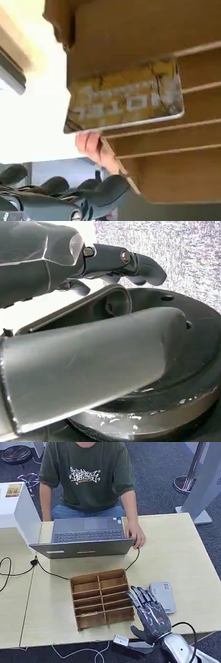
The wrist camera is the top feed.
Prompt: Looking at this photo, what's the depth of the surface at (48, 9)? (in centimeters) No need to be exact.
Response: 15 centimeters.

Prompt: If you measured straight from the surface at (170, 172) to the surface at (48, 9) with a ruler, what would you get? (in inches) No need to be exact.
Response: 6 inches.

